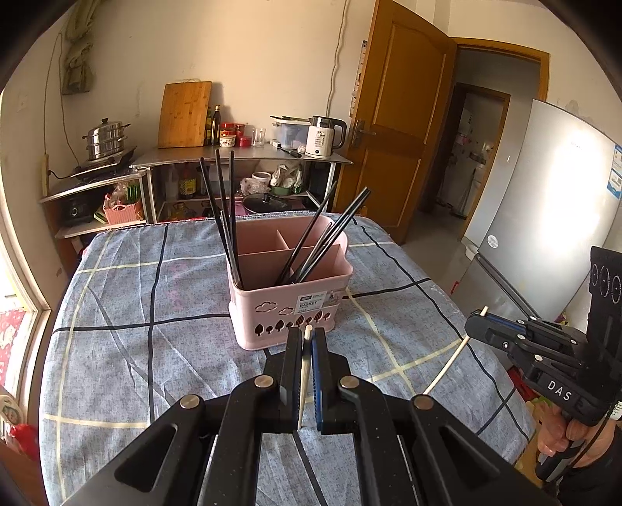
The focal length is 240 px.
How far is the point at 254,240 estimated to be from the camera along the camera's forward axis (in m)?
0.306

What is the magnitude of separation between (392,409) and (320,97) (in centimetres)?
180.3

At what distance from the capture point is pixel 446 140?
2.442 m

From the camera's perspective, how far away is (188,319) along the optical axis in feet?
1.046

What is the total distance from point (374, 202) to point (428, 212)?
192.3 cm

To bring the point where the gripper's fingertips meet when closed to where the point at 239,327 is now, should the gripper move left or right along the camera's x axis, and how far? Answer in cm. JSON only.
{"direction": "left", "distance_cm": 8.9}

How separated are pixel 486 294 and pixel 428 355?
2.479 ft

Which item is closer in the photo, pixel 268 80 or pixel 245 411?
pixel 245 411

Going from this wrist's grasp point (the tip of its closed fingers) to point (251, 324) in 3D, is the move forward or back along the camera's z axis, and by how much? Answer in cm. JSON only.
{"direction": "forward", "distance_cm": 14.9}

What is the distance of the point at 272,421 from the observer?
0.067 metres

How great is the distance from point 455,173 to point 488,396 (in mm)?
3667

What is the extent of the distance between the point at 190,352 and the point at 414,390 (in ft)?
1.023

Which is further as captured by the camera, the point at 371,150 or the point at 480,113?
the point at 480,113

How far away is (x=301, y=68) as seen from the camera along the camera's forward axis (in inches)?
45.82

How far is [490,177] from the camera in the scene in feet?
6.542

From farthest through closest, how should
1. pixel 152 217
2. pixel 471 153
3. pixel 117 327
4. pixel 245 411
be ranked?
1. pixel 471 153
2. pixel 152 217
3. pixel 117 327
4. pixel 245 411

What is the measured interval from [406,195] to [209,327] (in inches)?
72.15

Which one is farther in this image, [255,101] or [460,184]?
[460,184]

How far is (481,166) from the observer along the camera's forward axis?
112.07 inches

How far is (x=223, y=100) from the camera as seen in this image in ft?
3.805

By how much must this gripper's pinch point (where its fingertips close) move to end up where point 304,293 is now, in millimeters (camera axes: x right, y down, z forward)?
(-3, -11, 147)

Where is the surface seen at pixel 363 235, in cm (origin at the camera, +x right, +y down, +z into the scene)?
(14.4, -9.6, 60.3)

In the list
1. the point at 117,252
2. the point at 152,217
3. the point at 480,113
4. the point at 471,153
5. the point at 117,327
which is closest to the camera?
the point at 117,327

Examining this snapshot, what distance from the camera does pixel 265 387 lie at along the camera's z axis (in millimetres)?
76

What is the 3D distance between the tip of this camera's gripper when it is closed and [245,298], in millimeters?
134

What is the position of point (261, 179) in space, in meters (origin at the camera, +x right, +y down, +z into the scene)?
(-0.310, -0.612, 1.470)

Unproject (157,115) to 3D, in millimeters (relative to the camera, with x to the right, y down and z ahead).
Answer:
(-953, -989, 1040)
